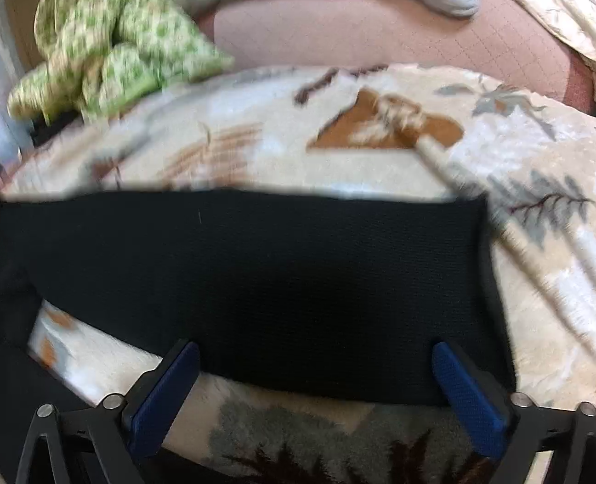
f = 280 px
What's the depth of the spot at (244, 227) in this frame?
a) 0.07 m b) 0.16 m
b
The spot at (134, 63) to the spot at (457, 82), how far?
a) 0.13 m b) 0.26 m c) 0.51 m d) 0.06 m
c
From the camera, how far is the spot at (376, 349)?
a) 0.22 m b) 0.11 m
b
